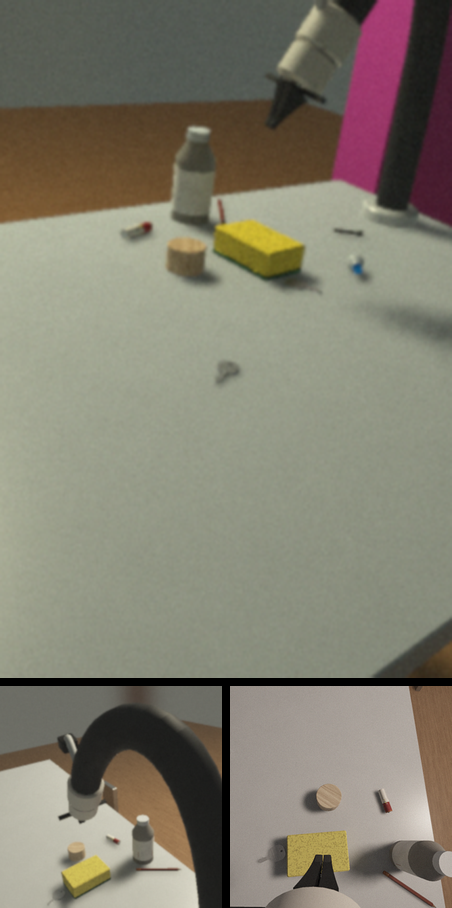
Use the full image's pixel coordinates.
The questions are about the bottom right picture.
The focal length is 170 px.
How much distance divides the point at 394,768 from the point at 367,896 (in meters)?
0.267

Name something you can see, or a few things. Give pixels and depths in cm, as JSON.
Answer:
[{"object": "sponge", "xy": [314, 845], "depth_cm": 28.2}, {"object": "bottle", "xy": [421, 859], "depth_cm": 23.0}, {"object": "pencil", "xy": [408, 889], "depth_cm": 30.8}, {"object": "cylinder", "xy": [328, 797], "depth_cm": 31.1}, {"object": "key", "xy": [275, 854], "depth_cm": 30.4}, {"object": "battery", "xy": [385, 800], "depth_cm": 34.0}]

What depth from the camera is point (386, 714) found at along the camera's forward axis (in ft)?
1.355

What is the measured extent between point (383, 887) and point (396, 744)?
31.0cm

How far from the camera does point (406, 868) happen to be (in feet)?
0.867

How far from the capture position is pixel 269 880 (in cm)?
29.6

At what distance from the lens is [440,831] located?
1.296 m

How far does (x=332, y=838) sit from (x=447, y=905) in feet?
4.424

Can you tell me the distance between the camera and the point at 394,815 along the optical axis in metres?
0.348

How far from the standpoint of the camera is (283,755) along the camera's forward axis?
0.358 meters

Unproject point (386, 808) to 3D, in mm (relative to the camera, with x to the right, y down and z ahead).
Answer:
(92, 24, 339)

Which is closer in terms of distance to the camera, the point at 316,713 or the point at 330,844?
the point at 330,844

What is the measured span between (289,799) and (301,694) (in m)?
0.264

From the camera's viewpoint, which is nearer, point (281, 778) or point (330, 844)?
point (330, 844)

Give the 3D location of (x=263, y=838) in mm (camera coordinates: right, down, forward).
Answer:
(-146, 78, 312)

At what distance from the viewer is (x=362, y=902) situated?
301 mm

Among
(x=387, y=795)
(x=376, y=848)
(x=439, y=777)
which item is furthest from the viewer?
(x=439, y=777)

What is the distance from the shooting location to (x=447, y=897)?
1177 mm
